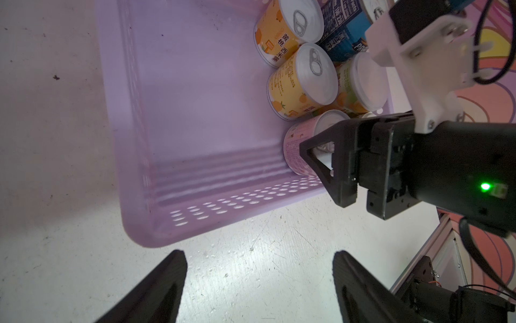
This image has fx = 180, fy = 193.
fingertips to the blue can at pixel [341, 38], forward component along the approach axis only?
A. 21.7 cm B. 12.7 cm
A.
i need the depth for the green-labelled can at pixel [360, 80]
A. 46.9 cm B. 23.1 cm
B.
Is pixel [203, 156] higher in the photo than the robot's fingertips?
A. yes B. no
A.
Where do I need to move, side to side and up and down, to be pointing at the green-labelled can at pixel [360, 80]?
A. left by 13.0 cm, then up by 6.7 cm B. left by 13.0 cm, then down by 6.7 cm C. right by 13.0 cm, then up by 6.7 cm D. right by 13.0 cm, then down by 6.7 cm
C.
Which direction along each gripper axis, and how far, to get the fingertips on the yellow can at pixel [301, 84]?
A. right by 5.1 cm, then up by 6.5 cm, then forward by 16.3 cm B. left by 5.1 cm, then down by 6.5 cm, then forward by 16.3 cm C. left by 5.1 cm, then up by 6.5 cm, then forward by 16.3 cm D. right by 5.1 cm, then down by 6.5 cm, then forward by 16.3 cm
A.
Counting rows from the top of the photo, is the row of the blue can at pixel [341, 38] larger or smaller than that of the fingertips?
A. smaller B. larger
A.
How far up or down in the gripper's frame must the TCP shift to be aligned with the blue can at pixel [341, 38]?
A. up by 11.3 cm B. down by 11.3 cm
A.
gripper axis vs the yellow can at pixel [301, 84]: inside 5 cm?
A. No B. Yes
A.
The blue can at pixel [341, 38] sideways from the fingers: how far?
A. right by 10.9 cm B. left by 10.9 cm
A.
